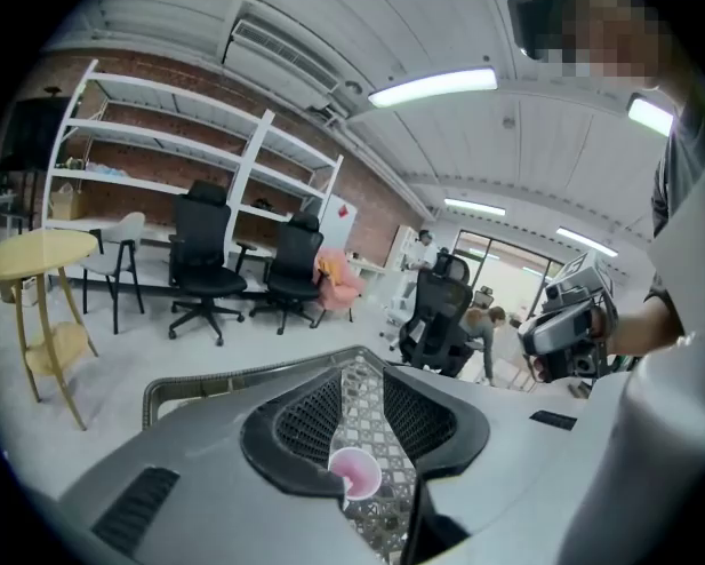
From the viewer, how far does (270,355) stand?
122.4 cm

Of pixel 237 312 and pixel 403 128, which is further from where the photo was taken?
pixel 403 128

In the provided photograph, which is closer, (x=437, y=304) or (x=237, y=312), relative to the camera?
(x=437, y=304)

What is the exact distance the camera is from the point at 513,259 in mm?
3521

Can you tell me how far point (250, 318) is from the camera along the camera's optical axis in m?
1.556

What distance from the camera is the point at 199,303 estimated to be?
1.167m

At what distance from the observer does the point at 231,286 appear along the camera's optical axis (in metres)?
1.137

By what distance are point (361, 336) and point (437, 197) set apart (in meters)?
3.955

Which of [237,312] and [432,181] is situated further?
[432,181]

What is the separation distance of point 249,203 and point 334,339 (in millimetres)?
1974

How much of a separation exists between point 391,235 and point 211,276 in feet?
12.720

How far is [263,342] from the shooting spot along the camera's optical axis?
52.04 inches

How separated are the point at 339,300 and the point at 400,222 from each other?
126.58 inches

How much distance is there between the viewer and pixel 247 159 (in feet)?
4.242

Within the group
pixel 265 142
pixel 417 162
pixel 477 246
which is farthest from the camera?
pixel 477 246

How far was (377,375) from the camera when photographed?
19.62 inches

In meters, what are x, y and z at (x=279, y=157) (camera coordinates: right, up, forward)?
(-0.988, 1.671, 1.934)

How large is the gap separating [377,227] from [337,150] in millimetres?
1806

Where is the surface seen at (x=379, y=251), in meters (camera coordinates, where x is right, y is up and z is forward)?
(0.665, 0.768, 4.124)

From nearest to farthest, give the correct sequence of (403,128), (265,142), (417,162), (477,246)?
(265,142) < (403,128) < (417,162) < (477,246)

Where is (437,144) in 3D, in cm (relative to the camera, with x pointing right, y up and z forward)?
(125.5, 209.8, 204.0)

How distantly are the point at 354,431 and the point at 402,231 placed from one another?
4.424 metres

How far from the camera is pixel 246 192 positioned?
6.087 feet
